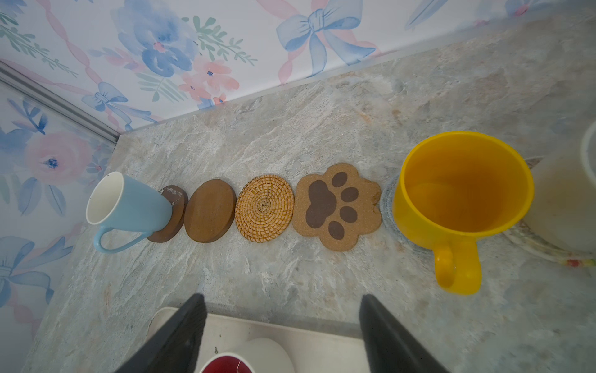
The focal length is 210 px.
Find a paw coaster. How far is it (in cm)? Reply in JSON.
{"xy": [336, 210], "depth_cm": 28.9}
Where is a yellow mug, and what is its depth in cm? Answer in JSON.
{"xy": [464, 192], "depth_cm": 22.4}
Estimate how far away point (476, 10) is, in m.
0.318
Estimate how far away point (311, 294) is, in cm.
26.8
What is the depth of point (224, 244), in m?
0.349
